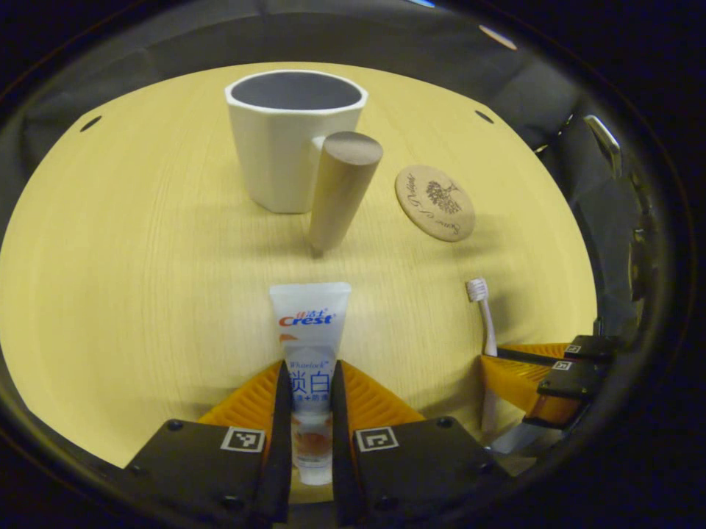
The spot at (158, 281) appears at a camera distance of 134 mm.
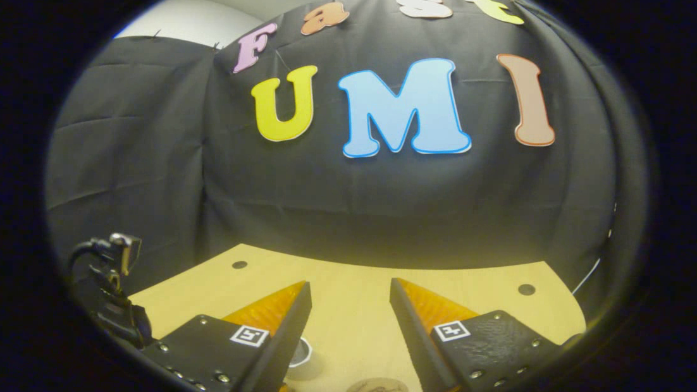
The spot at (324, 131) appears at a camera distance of 608 mm.
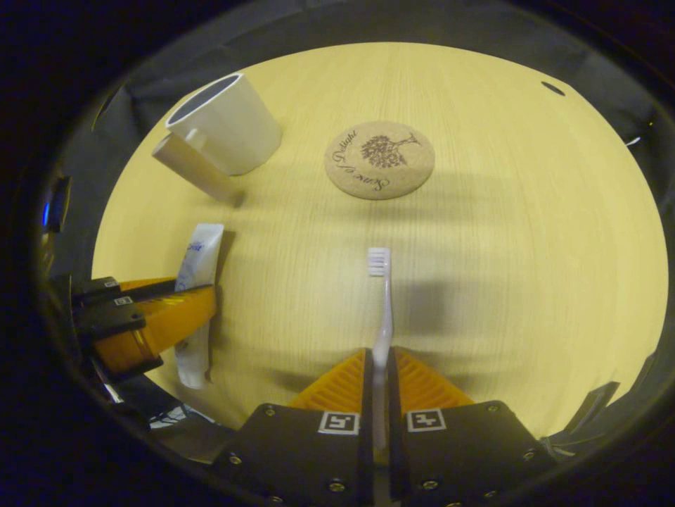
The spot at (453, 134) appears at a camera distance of 149 mm.
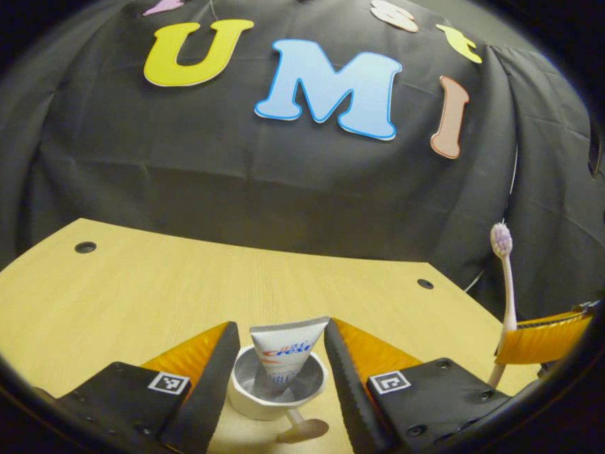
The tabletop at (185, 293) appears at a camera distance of 348 mm.
